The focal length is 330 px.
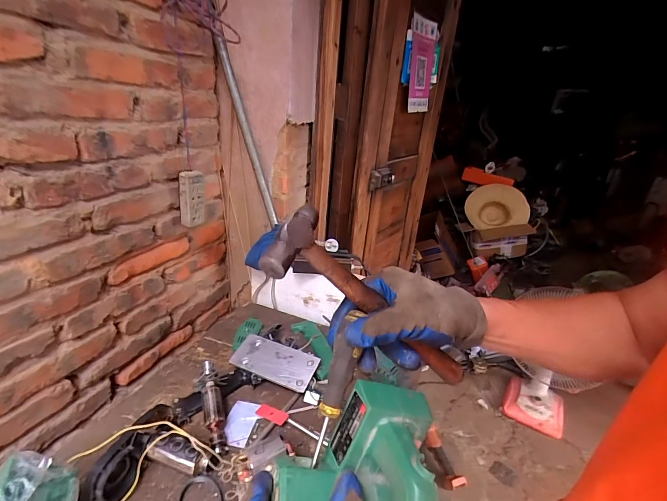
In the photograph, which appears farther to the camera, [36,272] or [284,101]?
[284,101]

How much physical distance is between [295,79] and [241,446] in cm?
81.7

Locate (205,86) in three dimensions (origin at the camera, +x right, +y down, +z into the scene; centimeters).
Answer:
(-34.2, -43.7, 89.0)

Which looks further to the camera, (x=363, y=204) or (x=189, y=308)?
(x=363, y=204)

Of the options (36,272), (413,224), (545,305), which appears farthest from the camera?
(413,224)

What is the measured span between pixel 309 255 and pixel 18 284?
0.578m

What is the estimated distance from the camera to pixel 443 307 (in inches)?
12.05

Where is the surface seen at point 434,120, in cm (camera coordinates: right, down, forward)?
(42.5, -54.6, 140.3)

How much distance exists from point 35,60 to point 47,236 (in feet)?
0.936

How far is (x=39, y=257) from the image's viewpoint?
581mm

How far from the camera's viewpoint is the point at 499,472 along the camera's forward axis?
130.0cm

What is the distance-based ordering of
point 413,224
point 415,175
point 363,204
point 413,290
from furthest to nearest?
point 413,224, point 415,175, point 363,204, point 413,290

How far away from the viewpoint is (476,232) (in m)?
2.292

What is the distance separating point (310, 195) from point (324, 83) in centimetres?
33.2

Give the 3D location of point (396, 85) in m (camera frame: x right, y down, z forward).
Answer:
(0.203, -0.530, 1.070)

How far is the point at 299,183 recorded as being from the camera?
105.2 cm

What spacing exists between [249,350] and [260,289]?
26.6 cm

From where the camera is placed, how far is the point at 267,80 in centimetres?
90.7

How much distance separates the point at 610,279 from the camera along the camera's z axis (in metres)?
2.119

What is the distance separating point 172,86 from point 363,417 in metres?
0.831

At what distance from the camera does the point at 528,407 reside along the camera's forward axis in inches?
59.83

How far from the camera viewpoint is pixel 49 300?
60.6cm

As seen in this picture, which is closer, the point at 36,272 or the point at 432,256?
the point at 36,272
